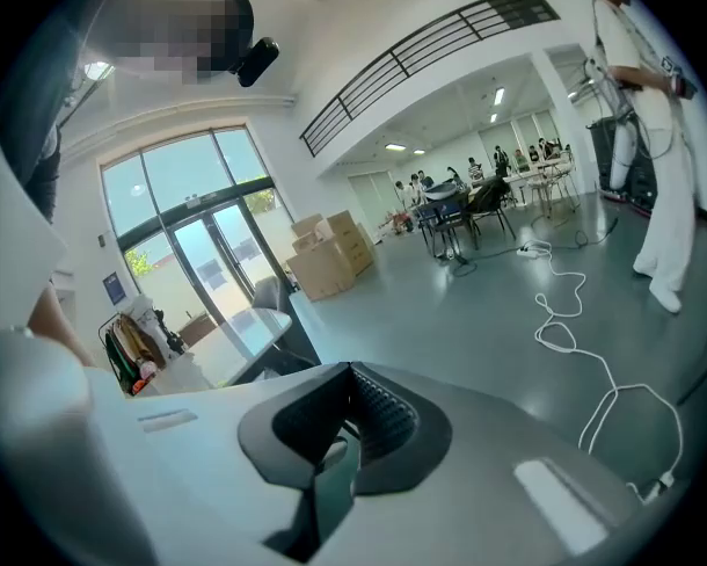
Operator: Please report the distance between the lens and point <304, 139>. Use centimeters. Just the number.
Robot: 362.8
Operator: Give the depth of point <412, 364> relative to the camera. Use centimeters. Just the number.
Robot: 91.3
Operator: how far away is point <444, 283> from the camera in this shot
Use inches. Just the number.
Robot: 56.6
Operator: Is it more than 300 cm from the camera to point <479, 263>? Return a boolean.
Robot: false
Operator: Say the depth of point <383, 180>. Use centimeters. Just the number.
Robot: 610.5
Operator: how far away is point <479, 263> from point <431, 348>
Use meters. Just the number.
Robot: 0.998
